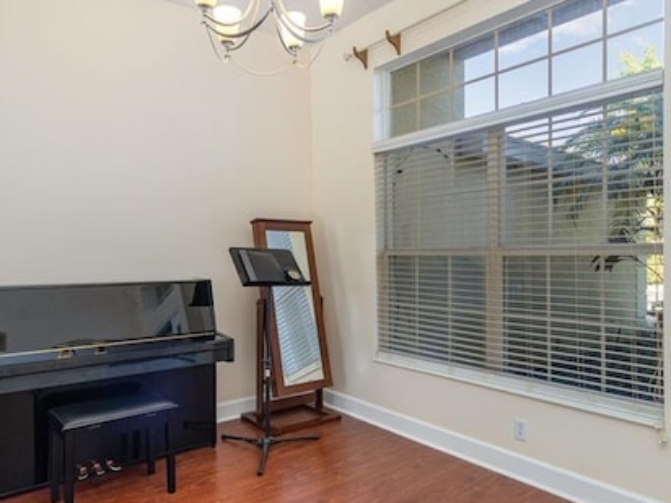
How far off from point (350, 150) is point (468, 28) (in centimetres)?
121

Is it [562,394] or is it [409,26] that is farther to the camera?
[409,26]

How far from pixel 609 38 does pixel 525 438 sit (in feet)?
7.13

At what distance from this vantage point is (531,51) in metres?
2.94

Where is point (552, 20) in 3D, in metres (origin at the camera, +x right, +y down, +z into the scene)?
(1.21, -1.29, 2.86)

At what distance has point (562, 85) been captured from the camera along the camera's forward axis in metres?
2.77

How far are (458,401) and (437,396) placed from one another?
0.17 meters

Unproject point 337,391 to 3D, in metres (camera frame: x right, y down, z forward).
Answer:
(0.01, 1.17, 4.05)

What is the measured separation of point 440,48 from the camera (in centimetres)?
341

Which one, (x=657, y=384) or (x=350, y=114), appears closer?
(x=657, y=384)

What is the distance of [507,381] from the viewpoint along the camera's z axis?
2981 millimetres

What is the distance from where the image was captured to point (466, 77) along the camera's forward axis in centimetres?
328

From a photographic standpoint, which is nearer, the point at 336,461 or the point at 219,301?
the point at 336,461

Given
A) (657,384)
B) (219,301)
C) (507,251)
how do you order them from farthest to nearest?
(219,301) → (507,251) → (657,384)

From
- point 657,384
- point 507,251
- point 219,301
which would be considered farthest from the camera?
point 219,301

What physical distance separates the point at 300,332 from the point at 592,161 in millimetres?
2284

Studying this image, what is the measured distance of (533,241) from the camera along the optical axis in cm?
287

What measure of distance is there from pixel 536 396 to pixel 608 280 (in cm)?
74

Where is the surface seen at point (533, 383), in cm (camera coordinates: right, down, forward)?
(113, 76, 286)

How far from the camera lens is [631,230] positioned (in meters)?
2.49

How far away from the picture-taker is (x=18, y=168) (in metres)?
2.90

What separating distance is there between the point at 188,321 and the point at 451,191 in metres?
1.92

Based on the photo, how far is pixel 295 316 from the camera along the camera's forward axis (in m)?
3.81
